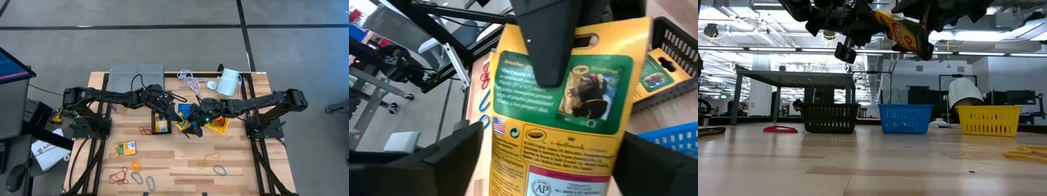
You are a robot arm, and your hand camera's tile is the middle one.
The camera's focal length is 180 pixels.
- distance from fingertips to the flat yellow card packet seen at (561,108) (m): 0.04
